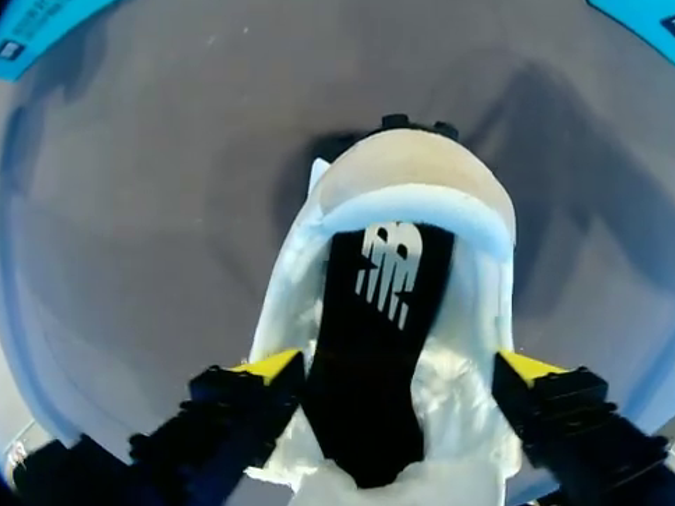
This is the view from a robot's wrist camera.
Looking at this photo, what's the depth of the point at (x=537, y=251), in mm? 175
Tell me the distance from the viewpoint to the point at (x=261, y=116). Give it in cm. 16.6
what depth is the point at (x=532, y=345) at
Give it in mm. 190
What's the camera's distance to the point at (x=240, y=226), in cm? 18.1
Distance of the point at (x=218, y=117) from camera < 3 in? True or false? False
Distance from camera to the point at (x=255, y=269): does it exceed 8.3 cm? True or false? True
